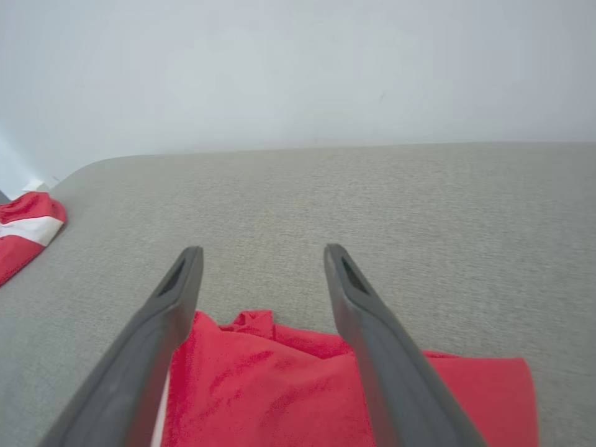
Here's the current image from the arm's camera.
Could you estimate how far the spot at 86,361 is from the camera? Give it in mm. Roughly 233 millimeters.
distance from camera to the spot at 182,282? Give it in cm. Estimated at 8.5 centimeters.
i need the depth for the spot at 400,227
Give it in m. Roughly 0.268 meters.
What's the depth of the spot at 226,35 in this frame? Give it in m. Somewhere near 0.502 meters.
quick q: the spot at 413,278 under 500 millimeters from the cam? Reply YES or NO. YES
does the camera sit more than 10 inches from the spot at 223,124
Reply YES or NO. YES
